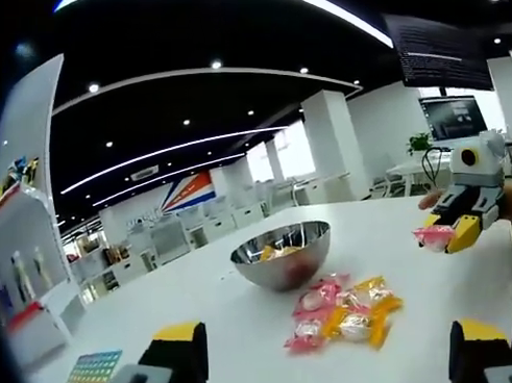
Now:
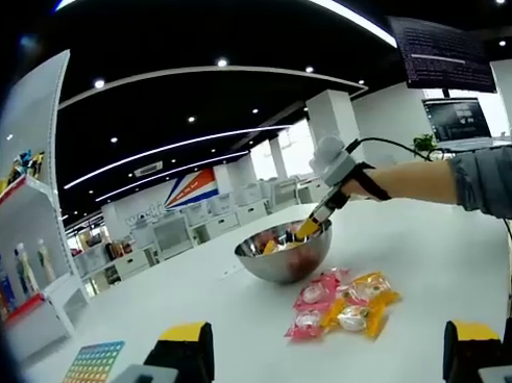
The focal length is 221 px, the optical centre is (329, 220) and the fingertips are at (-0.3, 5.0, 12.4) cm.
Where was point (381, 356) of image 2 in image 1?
[385, 366]
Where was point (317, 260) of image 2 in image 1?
[315, 266]
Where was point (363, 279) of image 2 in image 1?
[364, 285]
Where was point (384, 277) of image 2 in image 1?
[385, 282]
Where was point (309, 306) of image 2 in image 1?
[308, 314]
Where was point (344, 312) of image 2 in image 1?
[346, 321]
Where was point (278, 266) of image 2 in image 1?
[276, 273]
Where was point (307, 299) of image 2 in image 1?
[307, 306]
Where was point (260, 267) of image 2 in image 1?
[256, 274]
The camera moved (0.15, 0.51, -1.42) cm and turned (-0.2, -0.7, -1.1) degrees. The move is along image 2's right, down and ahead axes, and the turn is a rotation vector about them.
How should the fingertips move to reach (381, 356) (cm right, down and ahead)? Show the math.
Match in image 1: (385, 366)
Lens distortion: too large to triangulate
Estimated depth ≈ 19.8 cm
Right of the camera ≈ 5.6 cm
Down from the camera ≈ 14.5 cm
Offset = (right, down, depth) - fingertips = (5.6, 14.5, 19.8) - (-0.3, 5.0, 12.4) = (5.9, 9.5, 7.4) cm
Is that point where the fingertips would close? no
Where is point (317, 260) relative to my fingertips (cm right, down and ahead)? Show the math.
Match in image 1: (315, 266)
Lens distortion: small
With the camera's turn undone = (315, 266) rotated by (0.2, 0.7, 1.1) degrees = (317, 265)
Parallax in y = 265 - 260 = 5 px, too small to triangulate
Estimated depth ≈ 38.8 cm
Right of the camera ≈ -2.1 cm
Down from the camera ≈ 7.2 cm
Offset = (right, down, depth) - fingertips = (-2.1, 7.2, 38.8) - (-0.3, 5.0, 12.4) = (-1.8, 2.2, 26.4) cm
Is that point where the fingertips would close? no
